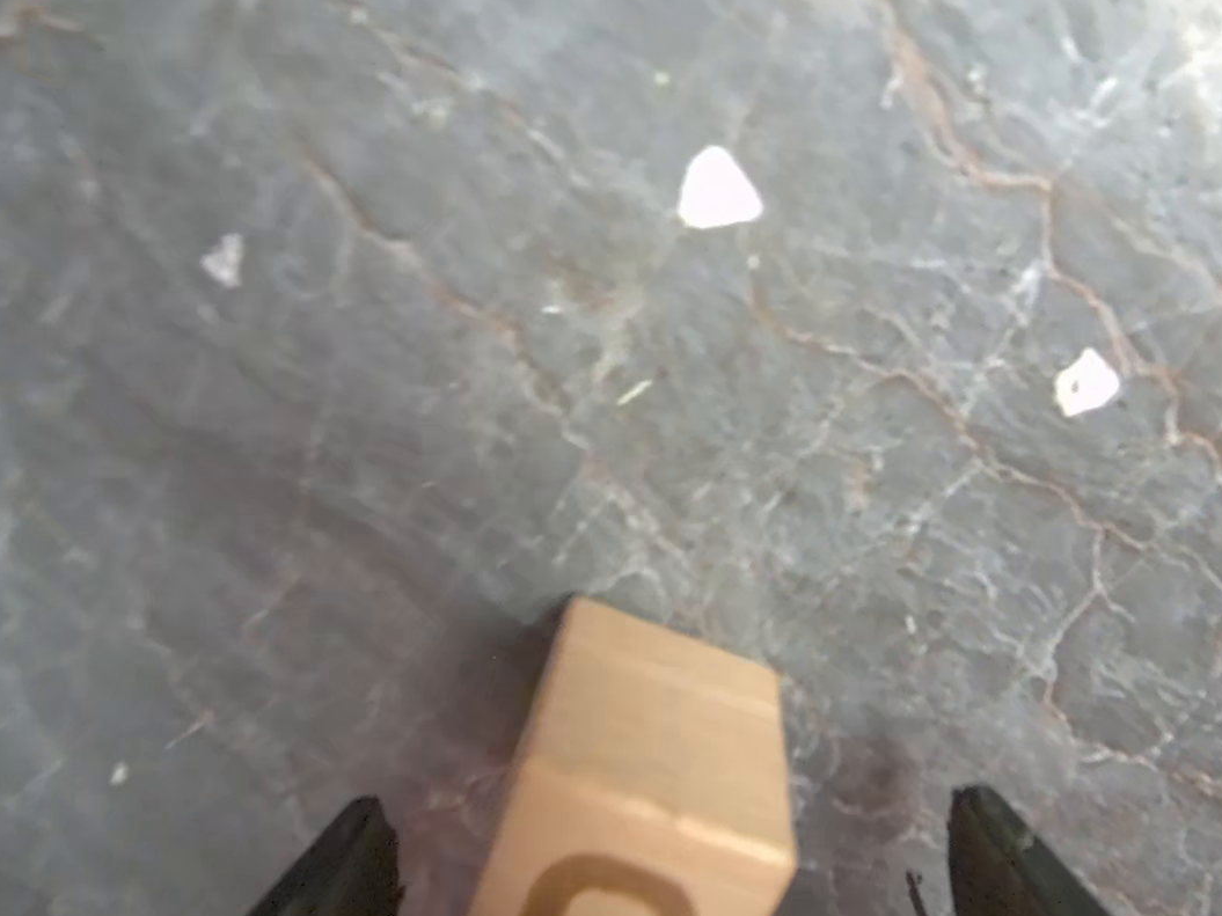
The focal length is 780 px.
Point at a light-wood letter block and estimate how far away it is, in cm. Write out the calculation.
Position in the image: (646, 841)
Edge pixels: (509, 783), (788, 881)
Size in the image = sqrt((788 - 509)**2 + (881 - 783)**2) = 296 px
Physical size ~ 3.0 cm
Depth = focal length * physical size / size in the image = 780 * 3.0 / 296 = 7.9 cm
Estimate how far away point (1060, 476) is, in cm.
9.6
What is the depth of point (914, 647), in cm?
10.5
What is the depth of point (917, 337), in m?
0.092
